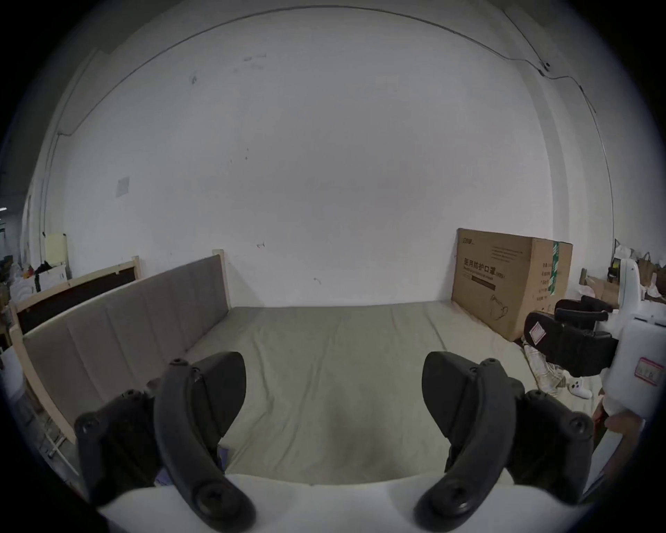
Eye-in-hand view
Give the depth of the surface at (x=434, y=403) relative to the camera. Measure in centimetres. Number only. 7.7
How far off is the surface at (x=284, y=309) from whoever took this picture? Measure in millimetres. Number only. 1158
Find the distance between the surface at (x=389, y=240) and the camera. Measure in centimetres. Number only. 112.9
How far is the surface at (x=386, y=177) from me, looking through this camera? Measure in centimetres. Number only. 104.9
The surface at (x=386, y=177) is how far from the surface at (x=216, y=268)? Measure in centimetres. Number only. 111.3
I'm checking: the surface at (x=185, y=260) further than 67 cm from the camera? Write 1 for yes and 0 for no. 1
